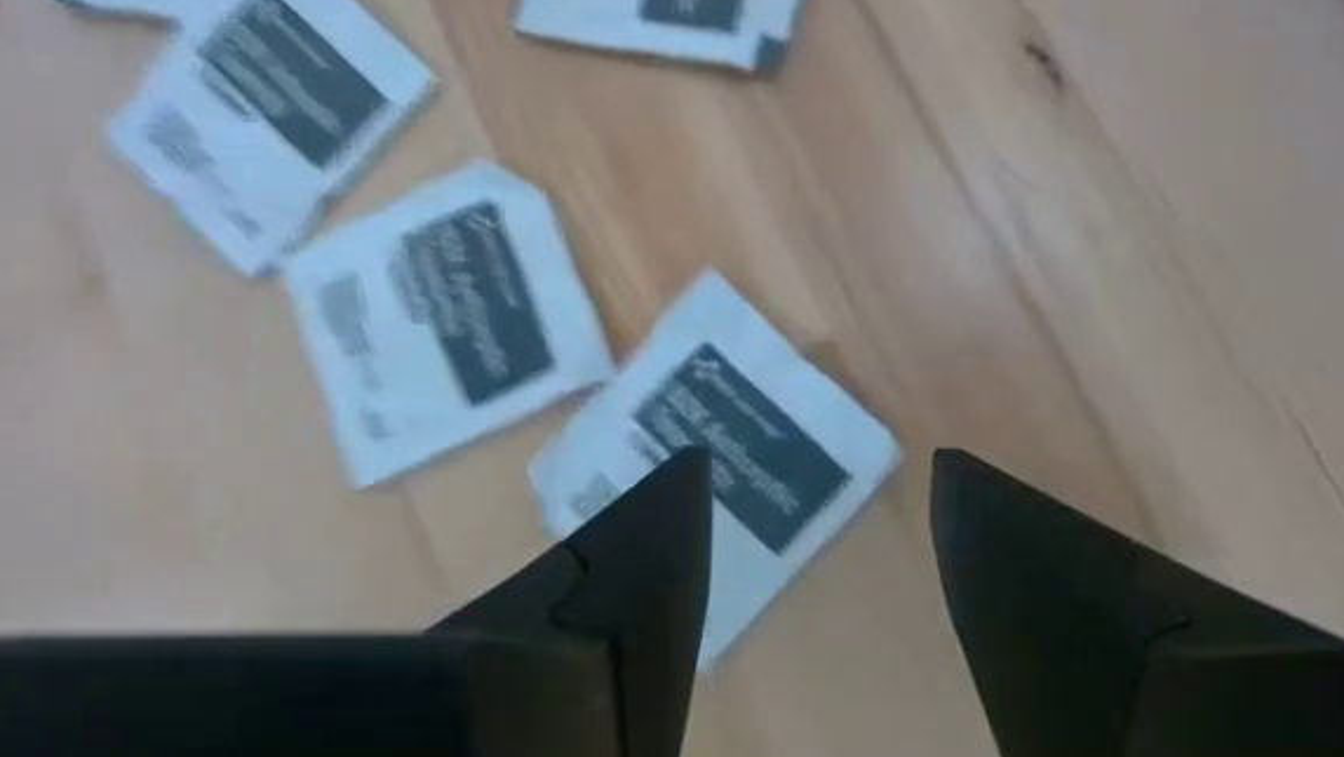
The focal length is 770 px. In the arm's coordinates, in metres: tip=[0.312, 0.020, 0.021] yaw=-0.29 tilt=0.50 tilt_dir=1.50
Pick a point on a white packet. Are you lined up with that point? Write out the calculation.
White packet: pixel (729, 438)
Going straight down, the gripper lands at: (833, 468)
Error right in the picture ≈ -0.018 m
Error up in the picture ≈ 0.005 m
Picture right, in the arm's axes = (cos(yaw), sin(yaw)) = (cos(-0.29), sin(-0.29)) = (0.958, -0.286)
Picture up, in the arm's axes = (-sin(yaw), cos(yaw)) = (0.286, 0.958)
Move = error right * picture right + error up * picture up = -0.018 * (0.958, -0.286) + 0.005 * (0.286, 0.958) = (-0.016, 0.010) m
Goal = tip + move = (0.312, 0.020) + (-0.016, 0.010) = (0.296, 0.030) m
Length of the move = sqrt((-0.016)^2 + 0.010^2) = 0.019 m
Lined up (within 0.02 m)? 0.019 < 0.02, so yes
